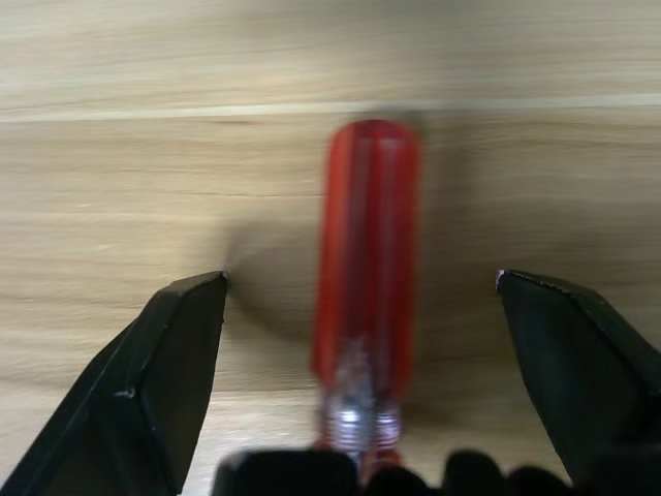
Question: Report the depth value at the spot at pixel (507,265). Tell me briefly.
Answer: Roughly 102 millimetres.

Question: Distance of the spot at pixel (50,269) from camera < 48 millimetres?
Answer: No

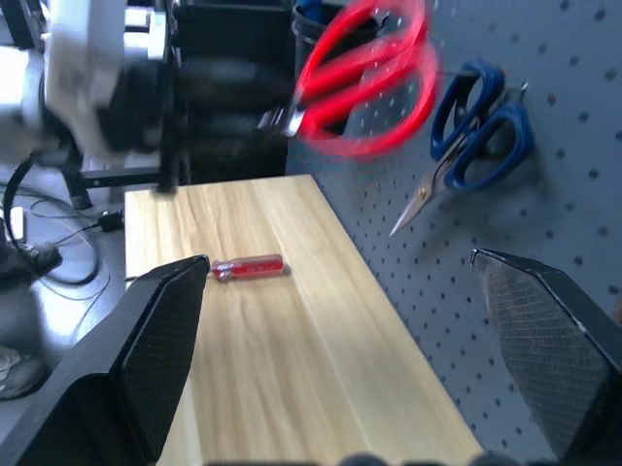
Question: Report the depth value at the spot at pixel (486,108). Tell me briefly.
Answer: Roughly 242 millimetres.

Question: Distance of the spot at pixel (456,337) from camera < 800 millimetres?
Answer: Yes

